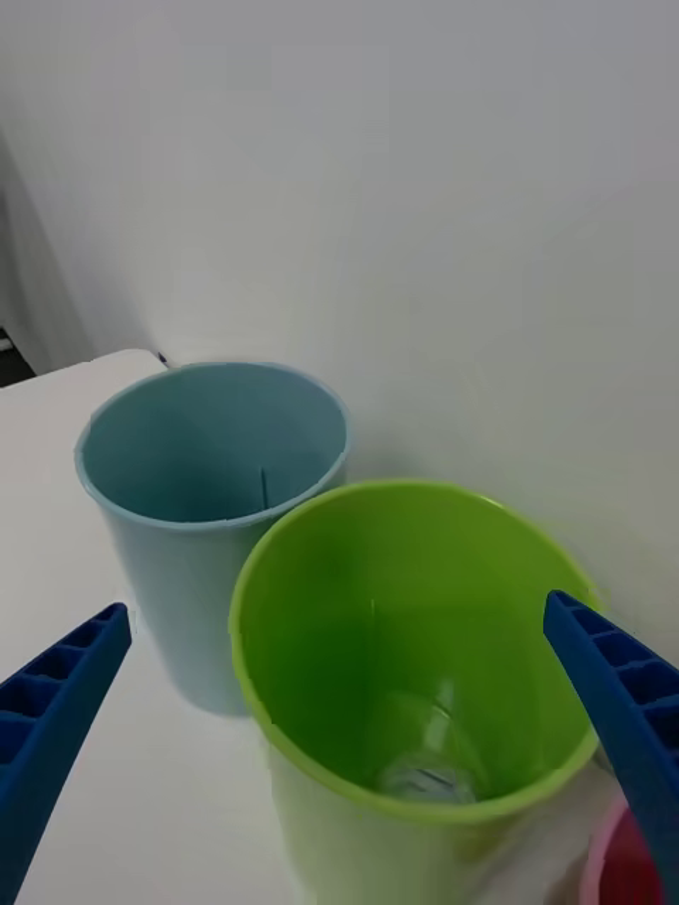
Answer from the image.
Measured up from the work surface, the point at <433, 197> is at 32.9 cm.
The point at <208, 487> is 10.2 cm above the work surface.
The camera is 42.8 cm above the work surface.
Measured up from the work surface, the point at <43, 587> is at 0.0 cm.
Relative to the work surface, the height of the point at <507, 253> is 31.1 cm.
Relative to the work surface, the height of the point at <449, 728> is 2.2 cm.
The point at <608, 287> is 31.1 cm above the work surface.
